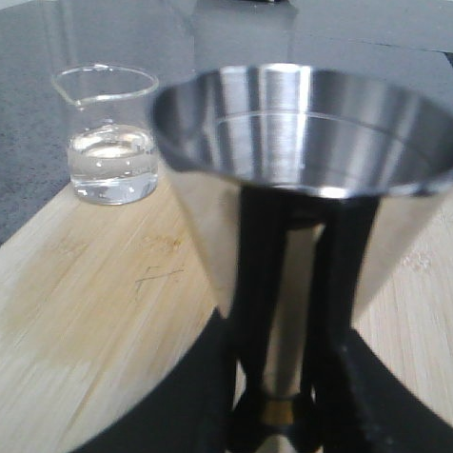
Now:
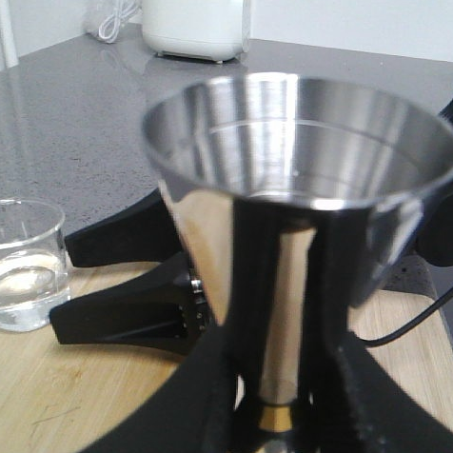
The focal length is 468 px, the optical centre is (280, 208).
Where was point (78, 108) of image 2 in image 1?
[134, 35]
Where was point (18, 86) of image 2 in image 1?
[73, 14]
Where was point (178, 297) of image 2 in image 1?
hidden
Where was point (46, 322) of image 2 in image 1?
[137, 197]
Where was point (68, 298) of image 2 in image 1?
[156, 178]
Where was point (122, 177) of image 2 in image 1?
hidden
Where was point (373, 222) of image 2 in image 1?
moved
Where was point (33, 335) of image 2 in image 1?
[125, 208]
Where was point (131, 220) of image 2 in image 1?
hidden
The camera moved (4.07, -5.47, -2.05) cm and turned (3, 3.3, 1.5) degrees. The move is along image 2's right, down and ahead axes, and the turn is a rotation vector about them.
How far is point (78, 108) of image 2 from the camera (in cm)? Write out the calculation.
In image 1: (134, 35)
Lens distortion: small
Corrected for the turn = (134, 35) rotated by (-3, -3.3, -1.5) degrees = (103, 63)
Parallax in y = 63 - 108 = -45 px
Pixels from centre = 63 - 208 = -145 px
Depth = (focal length * move down - pixels from centre * move ahead) / parallax = (468 * (-5.47) - (-145) * (-2.05)) / (-45) = (-2559.96 - 297.25) / (-45) = -2857.21 / (-45) = 63.5 cm
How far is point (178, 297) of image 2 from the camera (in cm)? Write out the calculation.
In image 1: hidden, so can't triangulate
Depth by eye ≈ 22.5 cm
